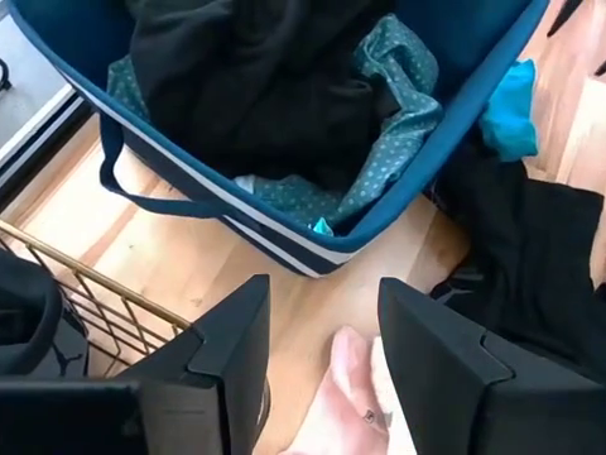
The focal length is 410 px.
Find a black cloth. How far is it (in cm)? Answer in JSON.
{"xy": [258, 99], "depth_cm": 29.0}
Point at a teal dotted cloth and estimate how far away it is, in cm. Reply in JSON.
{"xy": [393, 56], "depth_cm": 33.5}
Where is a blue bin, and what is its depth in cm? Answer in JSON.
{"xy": [475, 32], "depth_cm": 34.5}
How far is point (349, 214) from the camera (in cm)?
29.9
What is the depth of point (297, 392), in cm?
29.5
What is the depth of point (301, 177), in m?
0.324
